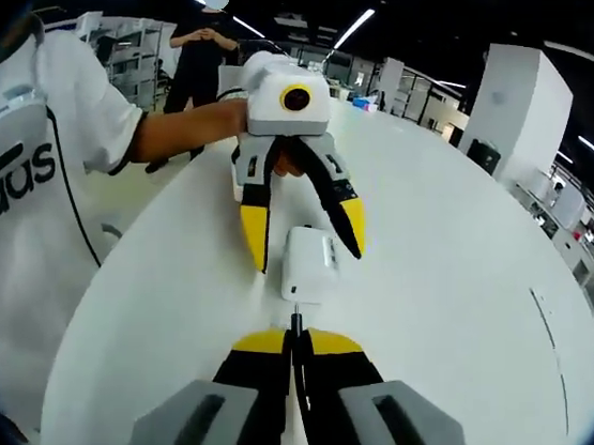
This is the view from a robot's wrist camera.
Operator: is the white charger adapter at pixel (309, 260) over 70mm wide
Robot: No
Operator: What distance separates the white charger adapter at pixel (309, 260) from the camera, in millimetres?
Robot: 147mm
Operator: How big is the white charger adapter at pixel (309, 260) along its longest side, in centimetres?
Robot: 5.5cm
